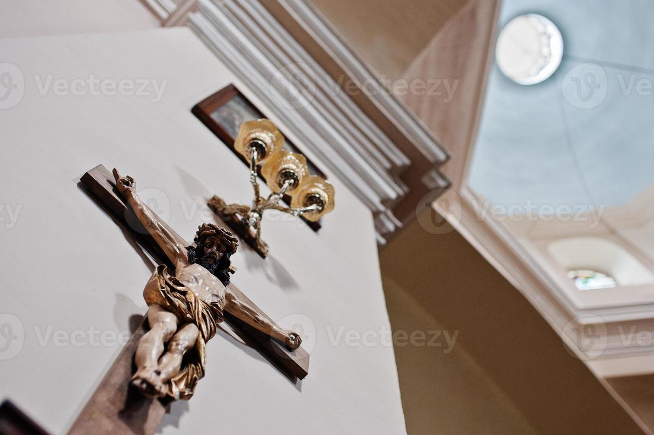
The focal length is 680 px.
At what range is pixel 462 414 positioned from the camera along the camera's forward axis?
611 cm

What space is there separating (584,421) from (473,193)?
266 cm

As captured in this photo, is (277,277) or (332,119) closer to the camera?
(277,277)

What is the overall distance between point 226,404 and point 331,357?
0.79 meters

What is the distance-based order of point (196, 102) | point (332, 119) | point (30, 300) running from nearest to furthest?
point (30, 300)
point (196, 102)
point (332, 119)

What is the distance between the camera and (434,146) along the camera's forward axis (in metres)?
5.41

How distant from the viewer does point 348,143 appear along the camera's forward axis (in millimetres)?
5083

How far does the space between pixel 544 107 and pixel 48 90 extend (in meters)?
9.77

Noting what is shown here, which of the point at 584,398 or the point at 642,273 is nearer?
the point at 584,398

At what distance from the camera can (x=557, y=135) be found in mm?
10967

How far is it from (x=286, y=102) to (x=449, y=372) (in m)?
3.01

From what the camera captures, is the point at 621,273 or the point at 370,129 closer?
the point at 370,129

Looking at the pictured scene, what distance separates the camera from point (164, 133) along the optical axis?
10.6 ft

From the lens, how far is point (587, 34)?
1099cm

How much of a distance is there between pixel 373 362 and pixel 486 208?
15.2 feet

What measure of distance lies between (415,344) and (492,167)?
5251mm

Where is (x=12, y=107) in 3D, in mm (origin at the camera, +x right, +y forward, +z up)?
(-1149, 2492, 403)

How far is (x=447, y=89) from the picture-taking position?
7304 millimetres

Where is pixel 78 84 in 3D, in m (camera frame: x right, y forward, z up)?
(-1.06, 2.90, 0.57)

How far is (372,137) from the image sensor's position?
5.25 metres

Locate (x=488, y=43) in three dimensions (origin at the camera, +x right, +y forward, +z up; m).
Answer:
(1.73, 7.30, 1.87)

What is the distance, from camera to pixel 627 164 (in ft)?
33.1

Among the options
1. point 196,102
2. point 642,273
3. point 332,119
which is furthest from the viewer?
point 642,273
